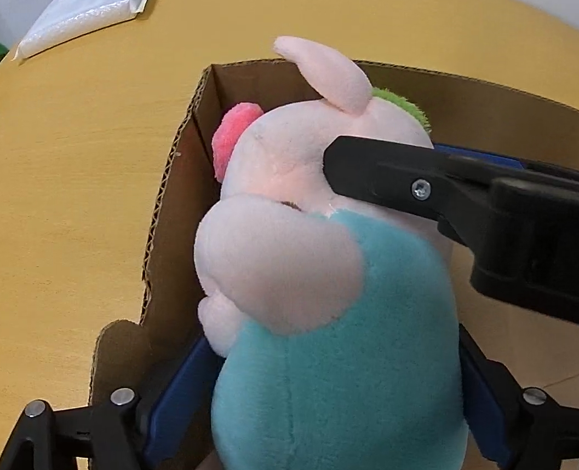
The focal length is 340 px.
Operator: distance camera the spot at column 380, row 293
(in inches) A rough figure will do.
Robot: 4 inches
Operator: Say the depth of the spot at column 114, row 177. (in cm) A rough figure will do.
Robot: 22 centimetres
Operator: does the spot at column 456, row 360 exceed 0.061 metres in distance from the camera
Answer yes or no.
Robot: Yes
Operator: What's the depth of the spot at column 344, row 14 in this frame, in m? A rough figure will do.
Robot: 0.32 metres
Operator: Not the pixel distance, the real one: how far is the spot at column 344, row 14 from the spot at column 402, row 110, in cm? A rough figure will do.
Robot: 29 centimetres
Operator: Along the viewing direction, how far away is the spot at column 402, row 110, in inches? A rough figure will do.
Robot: 5 inches
